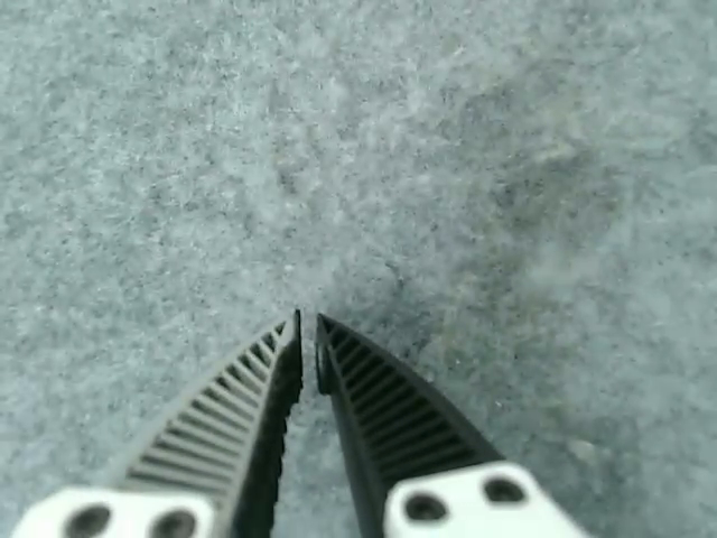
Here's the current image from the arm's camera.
1. Please report the distance between the lens and the surface at column 188, row 487.
Approx. 8.0 centimeters
2. Depth of the surface at column 659, row 442 from the viewer?
Approx. 14.8 centimeters
3. What depth would a depth sensor at the camera report for the surface at column 568, row 238?
Approx. 15.6 centimeters
4. Can you tell how far the surface at column 492, row 149 is from the camera?
Approx. 16.0 centimeters
